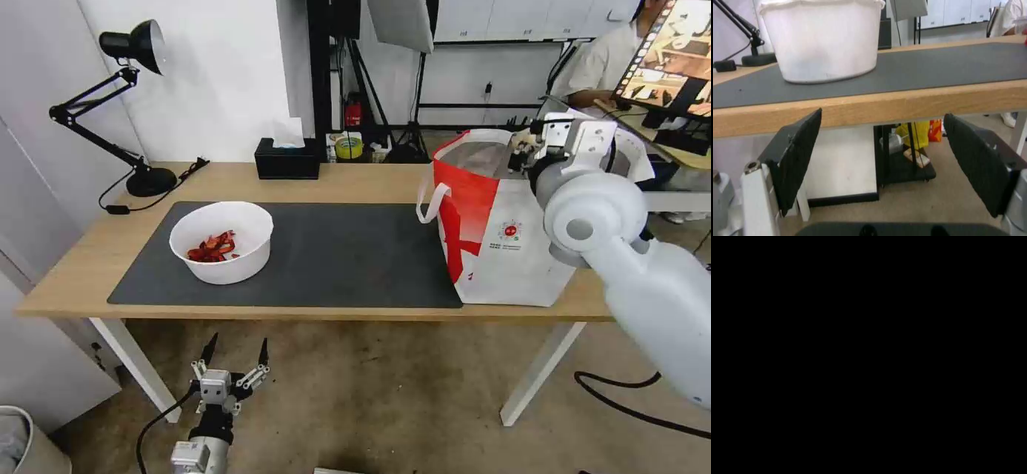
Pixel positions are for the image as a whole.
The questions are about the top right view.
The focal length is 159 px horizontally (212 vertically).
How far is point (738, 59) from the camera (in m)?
0.739
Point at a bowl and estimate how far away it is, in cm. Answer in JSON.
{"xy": [824, 40], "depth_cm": 23.4}
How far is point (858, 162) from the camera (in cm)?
104.6
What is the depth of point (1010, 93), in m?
0.192
